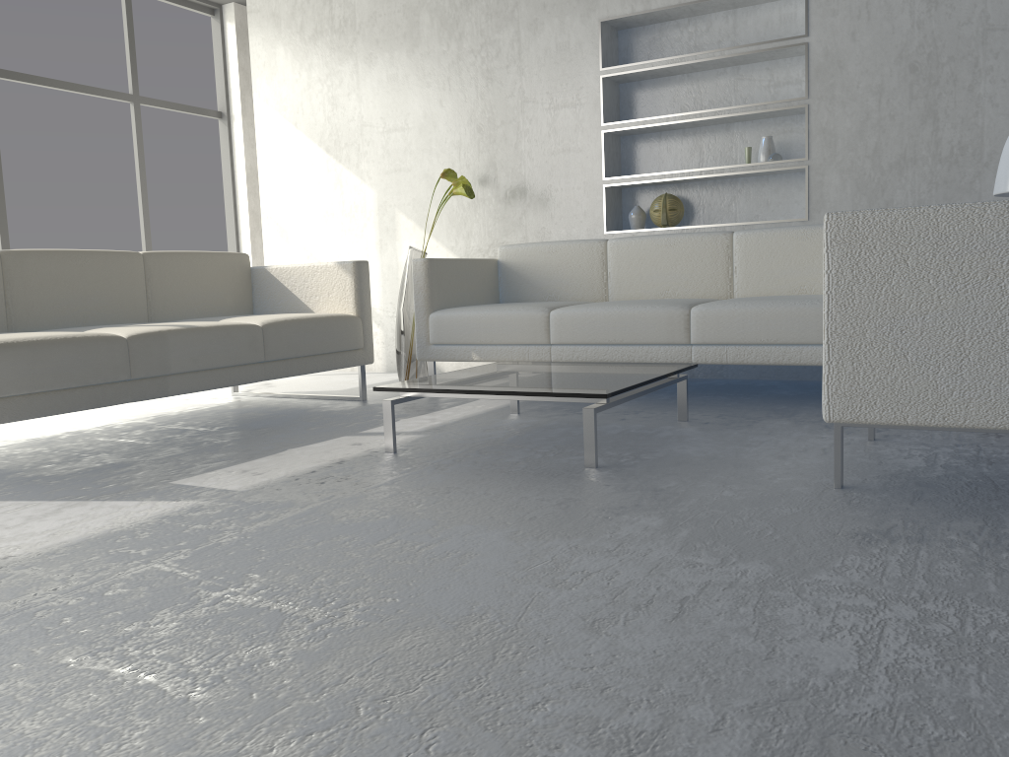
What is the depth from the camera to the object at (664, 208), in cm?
411.3
